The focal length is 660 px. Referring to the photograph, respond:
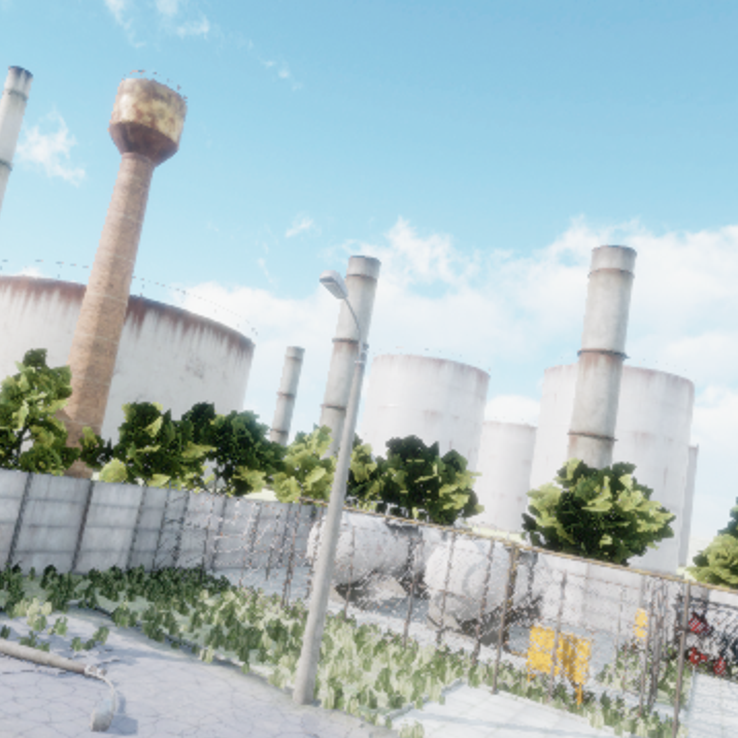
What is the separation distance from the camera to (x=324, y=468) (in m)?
44.0

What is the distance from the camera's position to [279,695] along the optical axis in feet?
52.8

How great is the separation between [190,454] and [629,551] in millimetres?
27290

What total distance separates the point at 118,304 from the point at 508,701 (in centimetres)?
5702

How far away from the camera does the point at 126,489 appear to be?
26914mm

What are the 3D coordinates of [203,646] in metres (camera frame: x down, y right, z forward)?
(7.99, -4.83, 18.40)

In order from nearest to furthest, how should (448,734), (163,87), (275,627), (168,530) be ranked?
(448,734)
(275,627)
(168,530)
(163,87)

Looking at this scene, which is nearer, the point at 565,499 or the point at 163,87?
the point at 565,499

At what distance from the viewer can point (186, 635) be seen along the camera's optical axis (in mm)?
19614

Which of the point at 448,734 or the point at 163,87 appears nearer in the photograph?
the point at 448,734

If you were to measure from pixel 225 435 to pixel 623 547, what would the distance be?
25.2 metres

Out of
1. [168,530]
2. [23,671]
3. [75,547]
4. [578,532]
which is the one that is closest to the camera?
[23,671]

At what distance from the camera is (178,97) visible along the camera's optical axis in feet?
227

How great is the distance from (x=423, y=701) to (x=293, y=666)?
145 inches

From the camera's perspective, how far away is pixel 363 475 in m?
45.8

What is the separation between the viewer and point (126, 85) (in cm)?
6730

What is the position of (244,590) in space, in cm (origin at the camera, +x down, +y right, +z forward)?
(904, -517, 2623)

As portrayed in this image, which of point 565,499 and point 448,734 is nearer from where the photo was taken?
point 448,734

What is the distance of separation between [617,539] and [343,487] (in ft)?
101

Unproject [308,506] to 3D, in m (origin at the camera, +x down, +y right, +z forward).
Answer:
(8.57, -3.96, 40.61)

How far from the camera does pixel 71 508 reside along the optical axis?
24.5 metres

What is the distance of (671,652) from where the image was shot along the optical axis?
34.9 meters

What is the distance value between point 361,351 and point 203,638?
1030 cm
